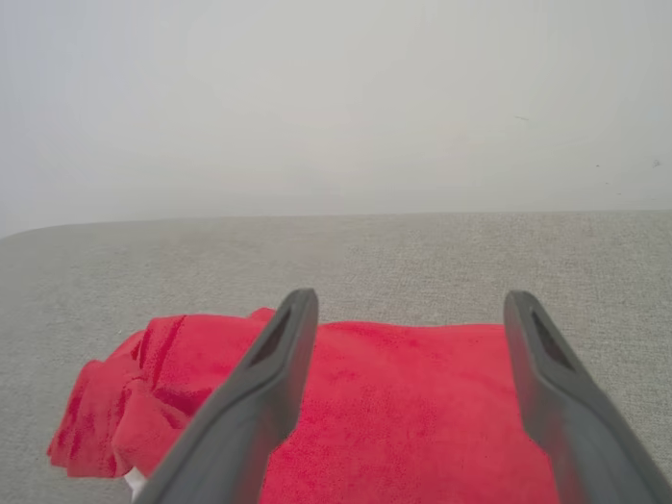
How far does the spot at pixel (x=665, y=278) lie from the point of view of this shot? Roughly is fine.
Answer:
It's about 28 cm away.
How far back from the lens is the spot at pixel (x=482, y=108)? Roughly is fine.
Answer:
It's 54 cm away.
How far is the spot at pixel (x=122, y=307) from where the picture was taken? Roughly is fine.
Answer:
Roughly 41 cm from the viewpoint.
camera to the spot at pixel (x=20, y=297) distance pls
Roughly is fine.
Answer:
It's roughly 48 cm from the lens.
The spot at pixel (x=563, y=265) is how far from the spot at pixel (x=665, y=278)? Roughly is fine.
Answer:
Roughly 6 cm in a straight line.
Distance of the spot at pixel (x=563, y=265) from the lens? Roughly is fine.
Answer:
Estimated at 32 cm.
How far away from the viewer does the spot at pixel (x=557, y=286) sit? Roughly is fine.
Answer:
The spot at pixel (x=557, y=286) sits about 30 cm away.
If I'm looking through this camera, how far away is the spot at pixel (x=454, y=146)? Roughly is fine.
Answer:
About 58 cm from the camera.
